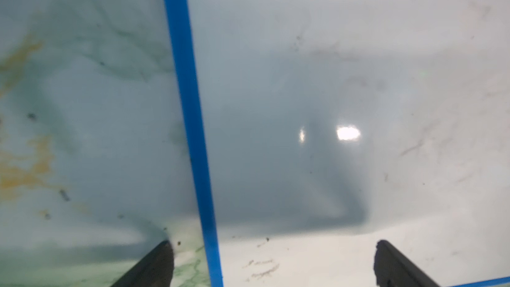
Swinging the camera left or right would put the blue-framed whiteboard at x=376, y=130 farther from the centre of view. Which is it?
A) right B) left

B)

For the part of the blue-framed whiteboard at x=376, y=130 to be kept by the crop, which half of the frame should be trimmed off, left or right?
A) right B) left

B)

